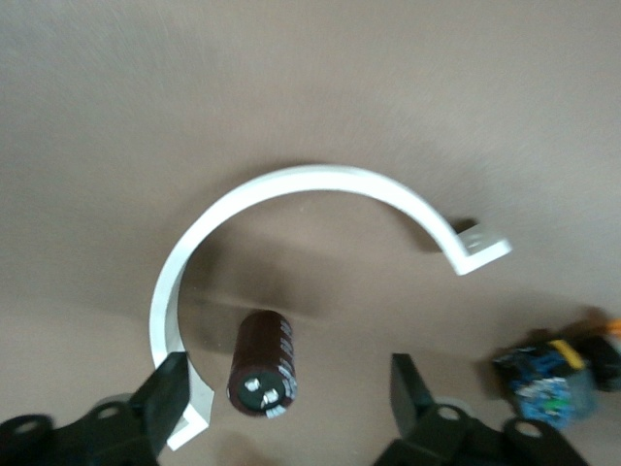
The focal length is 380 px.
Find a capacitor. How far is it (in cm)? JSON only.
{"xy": [263, 364], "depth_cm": 15.4}
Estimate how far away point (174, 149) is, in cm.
16.9
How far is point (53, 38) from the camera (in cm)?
15.3
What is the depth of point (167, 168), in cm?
17.1
